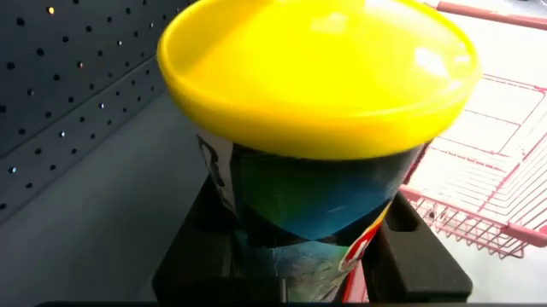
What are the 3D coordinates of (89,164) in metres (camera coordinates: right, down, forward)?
(-0.192, 0.004, 0.288)

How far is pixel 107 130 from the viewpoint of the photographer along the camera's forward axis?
1.001 ft

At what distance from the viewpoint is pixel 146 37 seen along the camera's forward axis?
12.10 inches

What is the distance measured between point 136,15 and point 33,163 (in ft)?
0.573

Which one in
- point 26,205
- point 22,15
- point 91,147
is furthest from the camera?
point 91,147

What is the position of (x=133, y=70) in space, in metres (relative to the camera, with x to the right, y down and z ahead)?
(-0.155, -0.100, 0.307)

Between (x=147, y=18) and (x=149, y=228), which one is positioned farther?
(x=147, y=18)

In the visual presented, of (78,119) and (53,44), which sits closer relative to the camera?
(53,44)

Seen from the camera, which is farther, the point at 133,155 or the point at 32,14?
the point at 133,155

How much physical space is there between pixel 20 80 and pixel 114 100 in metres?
0.085

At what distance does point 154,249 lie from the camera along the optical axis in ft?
0.763

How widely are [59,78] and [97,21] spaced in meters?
0.062

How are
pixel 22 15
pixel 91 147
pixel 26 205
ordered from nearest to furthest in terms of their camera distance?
pixel 22 15 < pixel 26 205 < pixel 91 147

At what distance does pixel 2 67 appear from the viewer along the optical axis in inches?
8.21

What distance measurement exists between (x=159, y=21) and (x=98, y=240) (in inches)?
9.54

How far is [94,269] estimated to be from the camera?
0.220 metres

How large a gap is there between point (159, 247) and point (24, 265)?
0.105 m

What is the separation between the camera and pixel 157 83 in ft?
1.128

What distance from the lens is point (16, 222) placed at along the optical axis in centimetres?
24.3

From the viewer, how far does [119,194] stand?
26.6 cm

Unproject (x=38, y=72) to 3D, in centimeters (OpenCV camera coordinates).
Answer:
(-19.6, -7.4, 22.9)

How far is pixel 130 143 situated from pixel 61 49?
0.109m

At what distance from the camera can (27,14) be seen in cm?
20.9
